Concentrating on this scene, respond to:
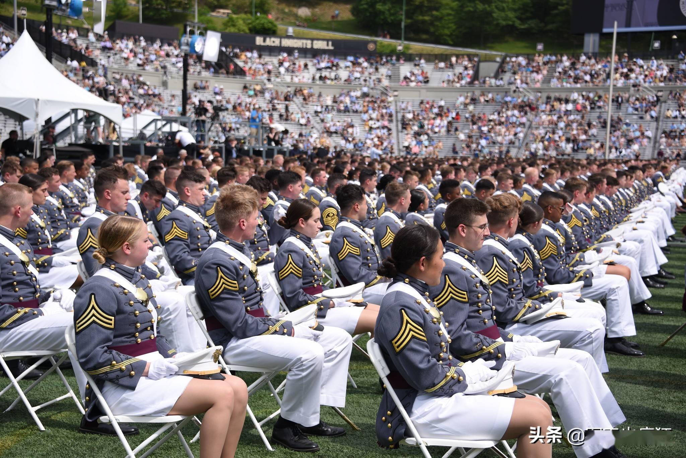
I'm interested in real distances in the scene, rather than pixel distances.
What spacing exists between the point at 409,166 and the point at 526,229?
11.5 m

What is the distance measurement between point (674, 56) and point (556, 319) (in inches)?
1782

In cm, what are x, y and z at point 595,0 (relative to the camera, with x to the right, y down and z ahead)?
(1606, -1450, 4638)

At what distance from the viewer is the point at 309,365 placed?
441 centimetres

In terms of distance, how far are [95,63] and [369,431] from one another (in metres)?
35.2

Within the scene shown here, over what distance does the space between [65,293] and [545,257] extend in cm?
401

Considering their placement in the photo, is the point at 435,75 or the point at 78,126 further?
the point at 435,75

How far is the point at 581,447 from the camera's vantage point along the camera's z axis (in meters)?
3.90

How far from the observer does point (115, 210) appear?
255 inches

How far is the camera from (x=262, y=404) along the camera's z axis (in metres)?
5.45

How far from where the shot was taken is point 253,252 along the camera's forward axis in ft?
24.2

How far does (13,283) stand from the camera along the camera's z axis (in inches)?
193

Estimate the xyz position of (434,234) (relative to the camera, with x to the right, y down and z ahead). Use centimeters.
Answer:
(45, 2, 360)

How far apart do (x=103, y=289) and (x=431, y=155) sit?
39702 mm

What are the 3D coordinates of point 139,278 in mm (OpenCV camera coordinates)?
(-1091, 266, 3920)

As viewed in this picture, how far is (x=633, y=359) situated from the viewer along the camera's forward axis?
6895mm

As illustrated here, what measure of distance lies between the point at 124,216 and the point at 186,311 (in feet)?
7.33

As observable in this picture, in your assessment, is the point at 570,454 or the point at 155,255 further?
the point at 155,255

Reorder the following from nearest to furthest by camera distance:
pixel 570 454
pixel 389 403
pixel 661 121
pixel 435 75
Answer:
pixel 389 403
pixel 570 454
pixel 661 121
pixel 435 75

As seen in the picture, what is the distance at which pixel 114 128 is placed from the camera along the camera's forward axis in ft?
73.4

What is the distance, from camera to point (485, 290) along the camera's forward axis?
4406 millimetres

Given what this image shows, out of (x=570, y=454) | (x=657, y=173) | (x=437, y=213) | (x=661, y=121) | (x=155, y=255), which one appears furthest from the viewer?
(x=661, y=121)

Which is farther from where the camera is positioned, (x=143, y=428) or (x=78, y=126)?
(x=78, y=126)
